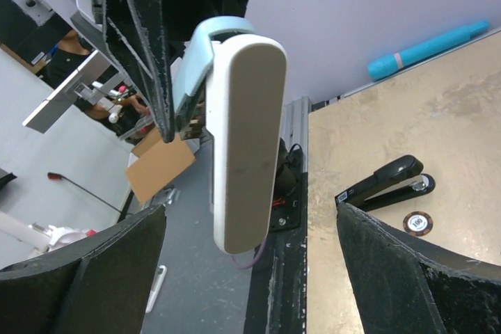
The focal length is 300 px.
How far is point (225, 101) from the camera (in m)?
0.115
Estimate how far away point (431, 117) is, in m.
0.540
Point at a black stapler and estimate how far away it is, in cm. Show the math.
Location: (396, 184)
Edge pixels: (335, 198), (420, 173)
Apparent size = sqrt((420 - 335)^2 + (198 - 173)^2) = 89 px
Actual size ≈ 13.5 cm
Depth = focal length * actual size / apparent size = 300 * 13.5 / 89 = 45.5 cm
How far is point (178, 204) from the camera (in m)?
0.861
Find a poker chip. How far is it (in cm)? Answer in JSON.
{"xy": [417, 219], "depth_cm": 44.5}
